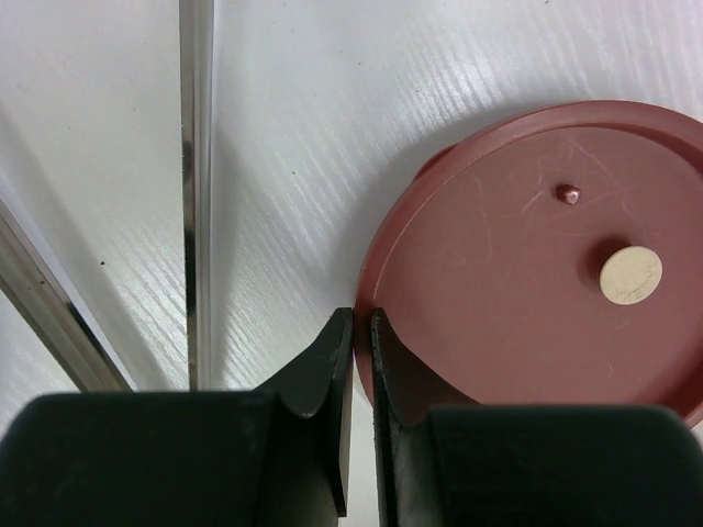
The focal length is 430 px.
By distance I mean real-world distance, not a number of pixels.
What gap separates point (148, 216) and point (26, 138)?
4.1 centimetres

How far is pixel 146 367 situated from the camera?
0.161 meters

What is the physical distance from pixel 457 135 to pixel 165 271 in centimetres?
11.1

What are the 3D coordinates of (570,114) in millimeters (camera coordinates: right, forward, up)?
(60, 120, 42)

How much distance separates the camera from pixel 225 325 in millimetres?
158

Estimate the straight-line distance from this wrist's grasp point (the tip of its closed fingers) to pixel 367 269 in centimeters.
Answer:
2.1

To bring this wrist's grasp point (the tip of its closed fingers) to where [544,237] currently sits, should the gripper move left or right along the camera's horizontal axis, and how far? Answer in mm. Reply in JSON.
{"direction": "right", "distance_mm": 61}

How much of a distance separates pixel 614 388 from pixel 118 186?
0.198 m

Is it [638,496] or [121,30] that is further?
[121,30]

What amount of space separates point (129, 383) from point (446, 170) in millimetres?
140

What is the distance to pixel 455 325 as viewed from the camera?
15.5 cm

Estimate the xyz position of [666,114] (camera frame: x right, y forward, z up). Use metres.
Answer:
(0.088, 0.121, 0.043)

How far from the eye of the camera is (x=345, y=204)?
0.147 meters

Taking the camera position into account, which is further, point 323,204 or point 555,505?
point 323,204

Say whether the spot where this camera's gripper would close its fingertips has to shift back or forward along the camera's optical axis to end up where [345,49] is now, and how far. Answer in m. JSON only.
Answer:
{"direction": "back", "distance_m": 0.018}

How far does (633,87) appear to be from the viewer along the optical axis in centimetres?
14.3

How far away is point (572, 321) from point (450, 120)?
0.085 meters

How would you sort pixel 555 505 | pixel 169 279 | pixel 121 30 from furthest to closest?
pixel 169 279, pixel 121 30, pixel 555 505

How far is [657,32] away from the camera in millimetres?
138

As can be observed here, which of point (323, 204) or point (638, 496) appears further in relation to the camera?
point (323, 204)

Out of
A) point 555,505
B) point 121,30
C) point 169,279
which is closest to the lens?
point 555,505

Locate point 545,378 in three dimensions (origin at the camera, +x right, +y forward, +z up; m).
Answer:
(0.073, 0.166, -0.044)

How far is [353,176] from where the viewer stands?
0.144m

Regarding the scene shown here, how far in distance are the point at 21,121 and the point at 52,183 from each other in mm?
20

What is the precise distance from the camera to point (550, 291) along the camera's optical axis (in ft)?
0.494

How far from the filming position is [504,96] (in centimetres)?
14.0

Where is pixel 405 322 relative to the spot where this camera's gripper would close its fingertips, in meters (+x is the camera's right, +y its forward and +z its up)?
(0.016, 0.004, -0.001)
